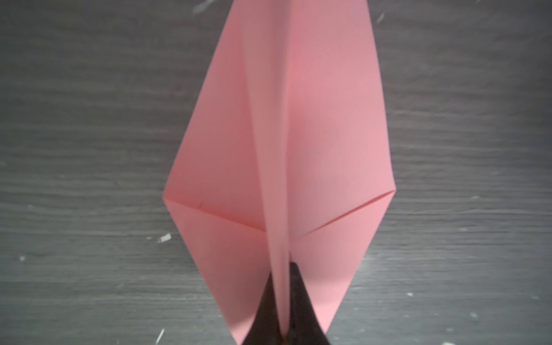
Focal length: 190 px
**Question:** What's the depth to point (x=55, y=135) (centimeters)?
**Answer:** about 9.4 cm

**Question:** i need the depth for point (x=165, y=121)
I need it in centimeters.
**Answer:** about 9.7 cm

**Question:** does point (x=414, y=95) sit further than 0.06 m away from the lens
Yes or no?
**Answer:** yes

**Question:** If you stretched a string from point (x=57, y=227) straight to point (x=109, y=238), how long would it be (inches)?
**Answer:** about 1.0 in

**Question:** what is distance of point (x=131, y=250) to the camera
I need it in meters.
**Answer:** about 0.104 m

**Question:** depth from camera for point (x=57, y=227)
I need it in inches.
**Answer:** about 3.9 in

